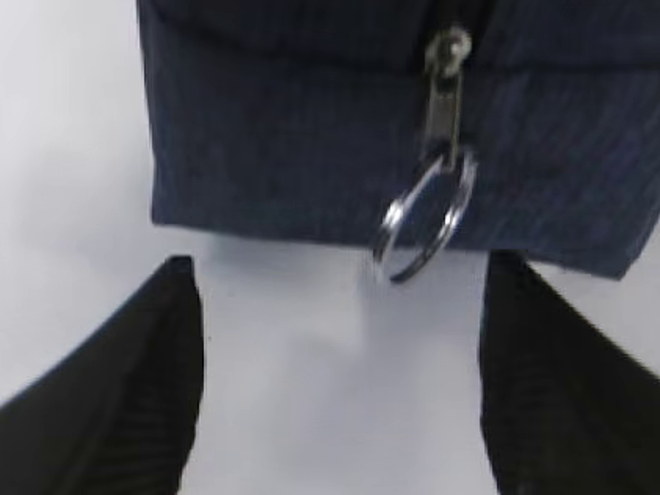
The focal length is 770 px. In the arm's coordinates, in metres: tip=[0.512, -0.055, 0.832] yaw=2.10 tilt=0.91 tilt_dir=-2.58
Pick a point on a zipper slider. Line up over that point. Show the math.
Zipper slider: pixel (450, 47)
Spot straight below the gripper: (346, 395)
Offset right in the image ≈ 0.019 m
Offset up in the image ≈ 0.035 m
Image right, in the arm's axes = (cos(yaw), sin(yaw)) = (cos(2.10), sin(2.10)) = (-0.505, 0.863)
Image up, in the arm's axes = (-sin(yaw), cos(yaw)) = (-0.863, -0.505)
Move = offset right · image right + offset up · image up = 0.019 · (-0.505, 0.863) + 0.035 · (-0.863, -0.505) = (-0.040, -0.001) m
Target = tip + move = (0.512, -0.055) + (-0.040, -0.001) = (0.472, -0.056) m
Distance to move = √((-0.040)² + (-0.001)²) = 0.040 m
Lined up already (within 0.02 m)? 0.040 ≥ 0.02, so no
